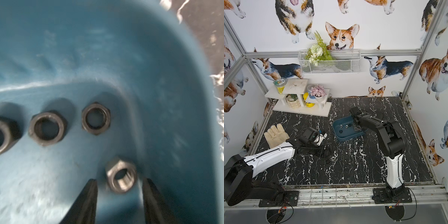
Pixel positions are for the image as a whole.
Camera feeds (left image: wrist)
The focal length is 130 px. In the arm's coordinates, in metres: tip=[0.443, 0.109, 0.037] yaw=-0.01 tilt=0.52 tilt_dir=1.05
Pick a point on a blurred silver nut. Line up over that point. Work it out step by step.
Blurred silver nut: pixel (121, 177)
Going straight down, the gripper lands at: (118, 179)
Gap right in the image ~ 0.003 m
Gap up in the image ~ 0.000 m
Image right, in the arm's axes = (cos(yaw), sin(yaw)) = (cos(-0.01), sin(-0.01)) = (1.000, -0.010)
Image up, in the arm's axes = (-sin(yaw), cos(yaw)) = (0.010, 1.000)
Move = gap right * image right + gap up * image up = 0.003 * (1.000, -0.010) + 0.000 * (0.010, 1.000) = (0.003, 0.000) m
Goal = tip + move = (0.443, 0.109) + (0.003, 0.000) = (0.446, 0.109) m
Distance to move = sqrt(0.003**2 + 0.000**2) = 0.003 m
Lined up before the move (within 0.02 m)? 0.003 < 0.02, so yes
